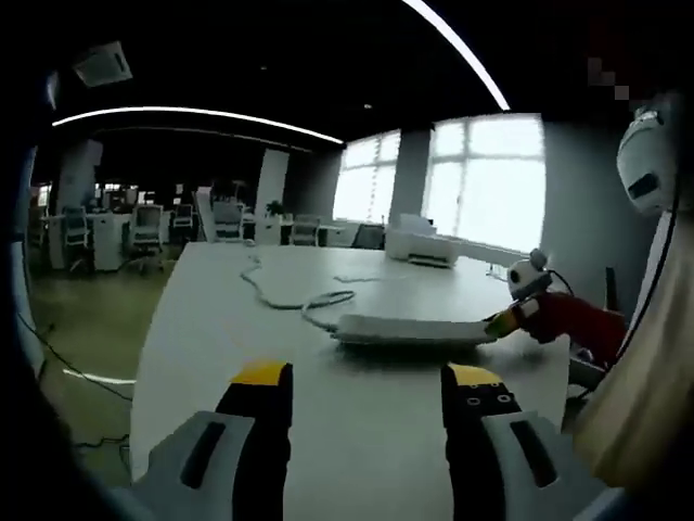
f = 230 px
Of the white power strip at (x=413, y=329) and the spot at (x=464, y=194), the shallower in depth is the white power strip at (x=413, y=329).
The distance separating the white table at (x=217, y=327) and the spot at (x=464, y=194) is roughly 3.05 meters.
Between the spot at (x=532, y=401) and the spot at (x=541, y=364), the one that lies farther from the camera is the spot at (x=541, y=364).
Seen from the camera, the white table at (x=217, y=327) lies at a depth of 0.26 meters.
